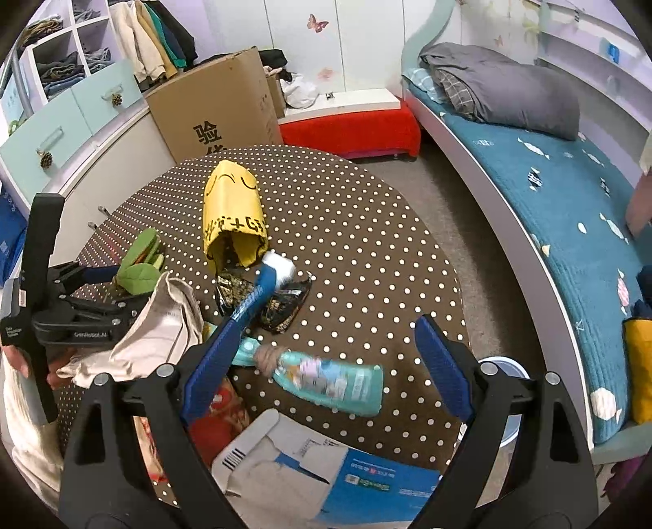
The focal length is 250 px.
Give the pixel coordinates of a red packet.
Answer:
[215,419]

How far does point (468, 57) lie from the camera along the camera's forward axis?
0.875 meters

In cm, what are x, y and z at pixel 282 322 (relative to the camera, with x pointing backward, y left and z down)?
(-16.4, 3.1, 4.9)

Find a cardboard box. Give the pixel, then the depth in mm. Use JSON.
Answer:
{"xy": [212, 106], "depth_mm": 767}

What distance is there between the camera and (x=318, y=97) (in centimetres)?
130.8

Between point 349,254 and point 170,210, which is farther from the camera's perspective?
point 170,210

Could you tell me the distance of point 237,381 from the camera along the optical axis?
14.7 cm

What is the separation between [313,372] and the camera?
0.133 m

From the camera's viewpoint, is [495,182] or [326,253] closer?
[326,253]

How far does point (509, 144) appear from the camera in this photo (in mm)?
752

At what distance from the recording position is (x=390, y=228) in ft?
0.684

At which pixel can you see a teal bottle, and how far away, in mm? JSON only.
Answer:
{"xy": [330, 383], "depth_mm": 129}

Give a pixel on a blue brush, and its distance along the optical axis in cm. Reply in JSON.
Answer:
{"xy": [261, 289], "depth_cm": 16.0}

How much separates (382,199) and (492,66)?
1.289 meters

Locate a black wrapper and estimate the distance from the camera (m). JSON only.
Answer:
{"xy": [285, 309], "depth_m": 0.166}

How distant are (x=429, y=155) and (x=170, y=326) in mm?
1625

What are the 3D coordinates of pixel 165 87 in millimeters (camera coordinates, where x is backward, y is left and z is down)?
(-647, 613, -617)

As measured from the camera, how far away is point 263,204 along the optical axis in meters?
0.254

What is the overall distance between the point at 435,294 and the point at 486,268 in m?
0.947

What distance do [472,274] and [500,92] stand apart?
32.56 inches

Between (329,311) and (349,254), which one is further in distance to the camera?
(349,254)

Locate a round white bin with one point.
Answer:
(509,369)

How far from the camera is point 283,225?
0.752 ft
